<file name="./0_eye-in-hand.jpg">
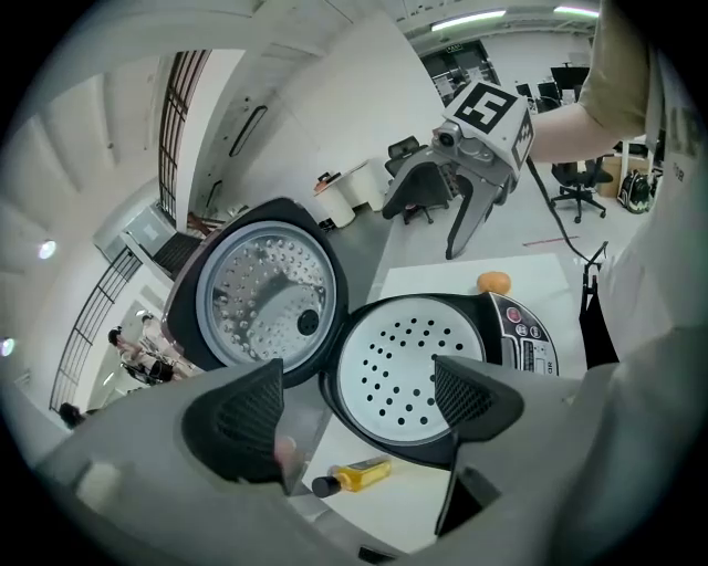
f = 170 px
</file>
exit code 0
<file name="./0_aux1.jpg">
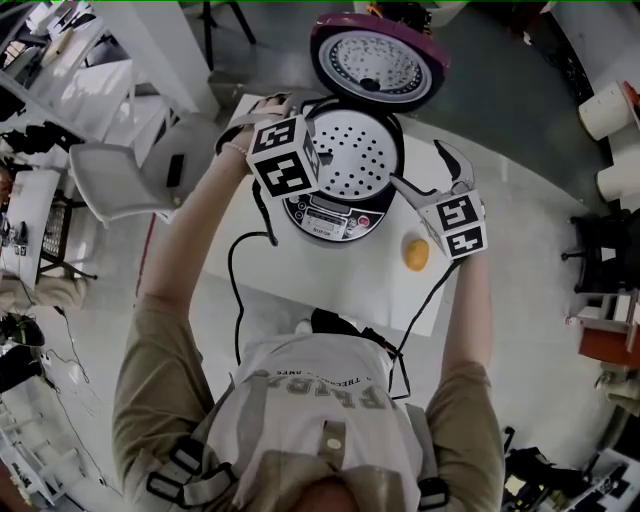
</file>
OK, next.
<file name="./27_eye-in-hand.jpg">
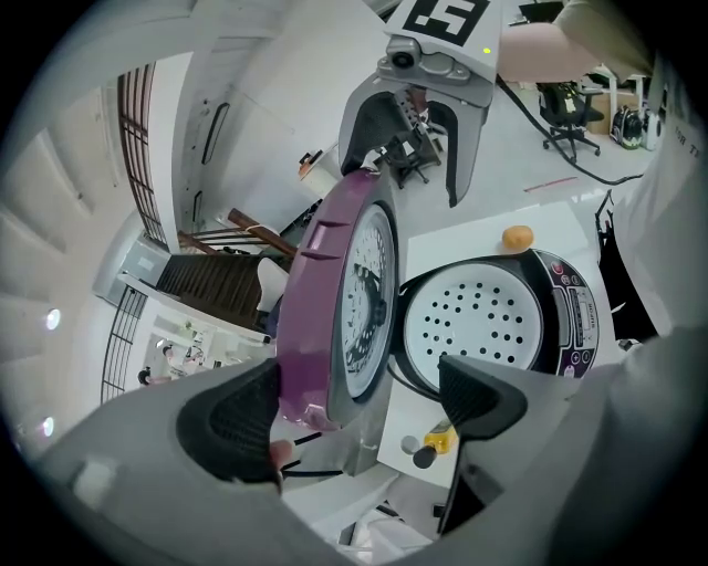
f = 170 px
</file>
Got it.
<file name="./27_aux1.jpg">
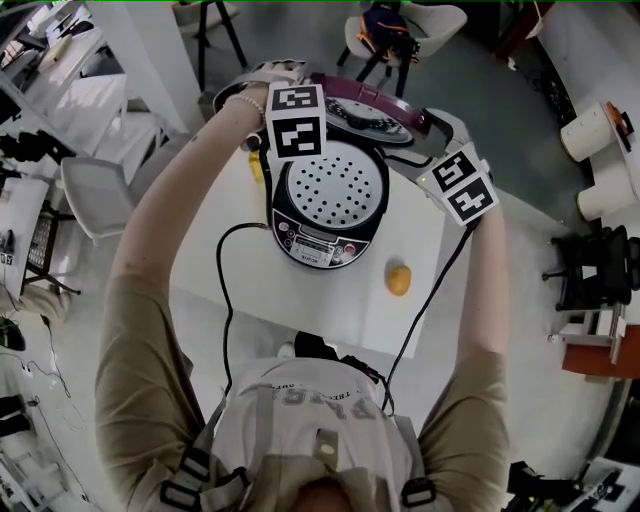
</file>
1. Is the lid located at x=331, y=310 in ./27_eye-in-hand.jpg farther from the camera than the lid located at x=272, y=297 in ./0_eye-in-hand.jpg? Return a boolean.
false
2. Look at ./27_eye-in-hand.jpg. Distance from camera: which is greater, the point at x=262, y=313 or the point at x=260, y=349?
the point at x=260, y=349
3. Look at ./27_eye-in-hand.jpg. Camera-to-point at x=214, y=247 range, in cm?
~308.2 cm
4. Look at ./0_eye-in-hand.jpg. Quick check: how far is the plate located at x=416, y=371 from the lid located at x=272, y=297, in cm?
~25.6 cm
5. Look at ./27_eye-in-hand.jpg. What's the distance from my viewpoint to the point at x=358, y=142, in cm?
~13.8 cm
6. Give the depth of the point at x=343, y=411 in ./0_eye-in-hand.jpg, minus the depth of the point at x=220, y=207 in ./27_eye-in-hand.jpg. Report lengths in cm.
-309.4 cm
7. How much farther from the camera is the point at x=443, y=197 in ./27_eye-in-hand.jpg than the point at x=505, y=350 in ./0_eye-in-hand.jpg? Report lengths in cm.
146.8 cm
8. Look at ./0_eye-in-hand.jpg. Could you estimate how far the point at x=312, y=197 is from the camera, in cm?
~299.8 cm
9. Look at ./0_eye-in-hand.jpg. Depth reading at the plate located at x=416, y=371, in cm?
~24.6 cm
